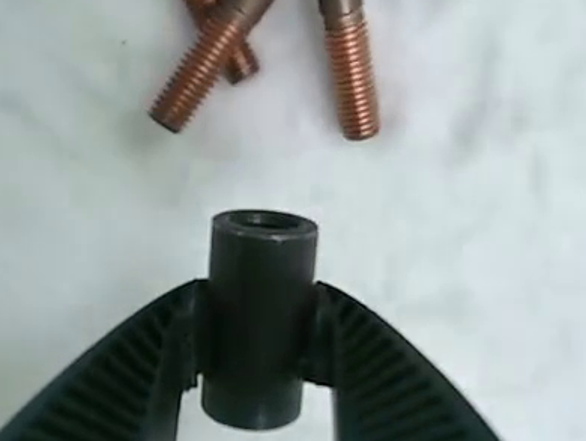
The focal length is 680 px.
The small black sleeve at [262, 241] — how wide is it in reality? 0.6 inches
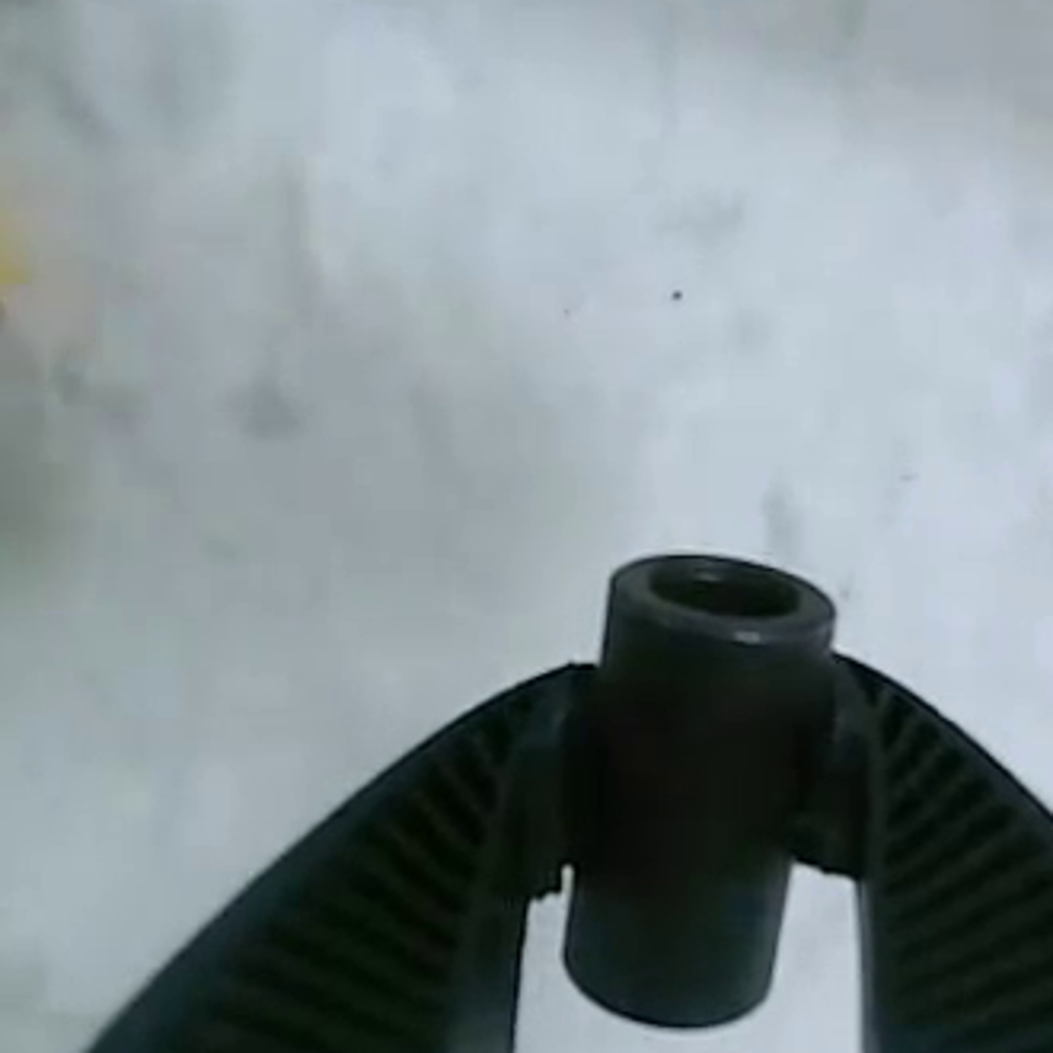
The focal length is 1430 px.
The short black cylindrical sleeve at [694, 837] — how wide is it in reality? 0.7 inches
